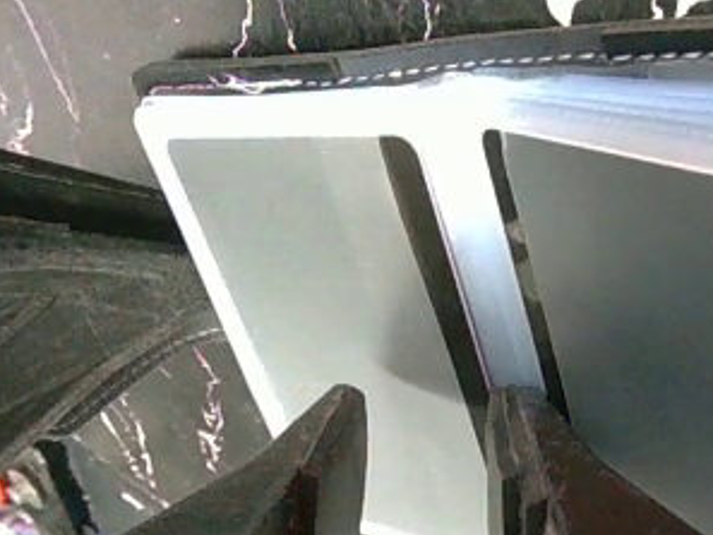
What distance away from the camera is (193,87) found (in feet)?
0.548

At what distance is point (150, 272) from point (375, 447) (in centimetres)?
5.2

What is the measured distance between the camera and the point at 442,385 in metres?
0.154

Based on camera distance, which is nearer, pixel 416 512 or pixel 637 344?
pixel 637 344

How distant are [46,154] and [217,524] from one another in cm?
16.1

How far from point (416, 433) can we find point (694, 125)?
0.086 m

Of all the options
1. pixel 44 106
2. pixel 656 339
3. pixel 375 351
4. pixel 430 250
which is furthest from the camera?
pixel 44 106

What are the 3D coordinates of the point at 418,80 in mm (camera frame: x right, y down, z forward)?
(9, -25, 128)

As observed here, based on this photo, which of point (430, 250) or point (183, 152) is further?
point (183, 152)

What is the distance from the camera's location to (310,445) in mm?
117

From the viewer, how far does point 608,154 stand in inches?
4.19

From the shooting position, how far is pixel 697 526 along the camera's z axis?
0.127 metres

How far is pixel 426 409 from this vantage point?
161 millimetres

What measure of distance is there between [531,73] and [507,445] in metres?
0.047

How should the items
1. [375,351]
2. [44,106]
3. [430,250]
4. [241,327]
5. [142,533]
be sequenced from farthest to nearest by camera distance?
[44,106], [241,327], [375,351], [430,250], [142,533]

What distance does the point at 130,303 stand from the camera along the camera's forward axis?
18.0 centimetres

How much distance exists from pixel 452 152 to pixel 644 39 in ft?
0.096

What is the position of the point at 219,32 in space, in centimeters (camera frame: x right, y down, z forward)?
(-2.2, -3.9, 16.3)

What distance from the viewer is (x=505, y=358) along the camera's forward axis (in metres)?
0.139

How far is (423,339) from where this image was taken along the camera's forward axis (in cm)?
15.1

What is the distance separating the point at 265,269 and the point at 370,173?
0.037 meters

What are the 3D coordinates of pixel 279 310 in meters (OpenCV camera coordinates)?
(-0.013, 0.008, 0.171)

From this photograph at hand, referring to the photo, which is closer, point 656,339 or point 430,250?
point 656,339
